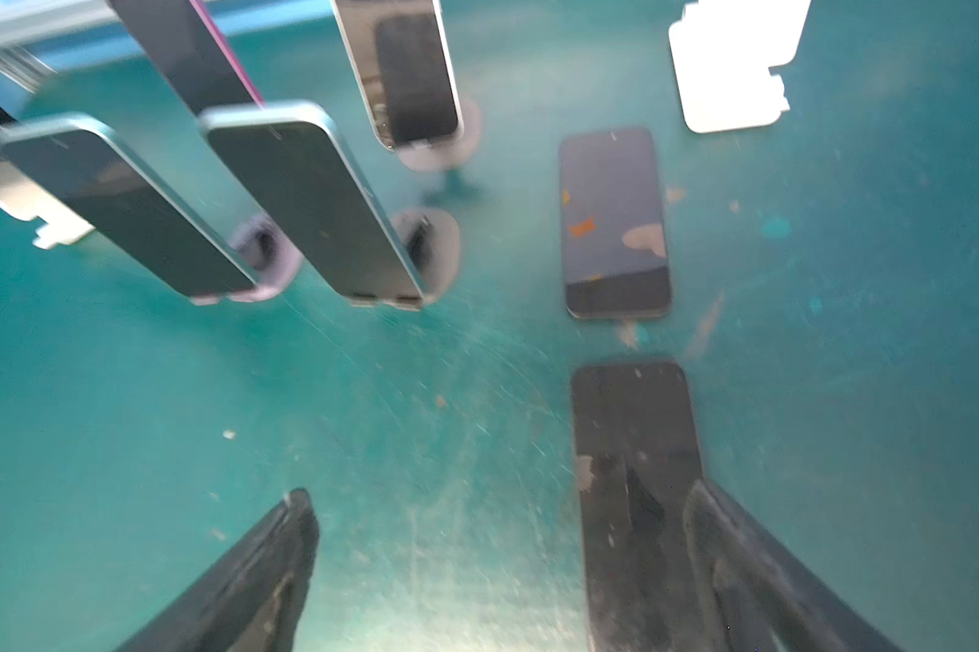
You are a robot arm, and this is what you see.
Is the dark phone at (160, 9) less than 20in away from the gripper tips or not? Answer yes or no. Answer: Yes.
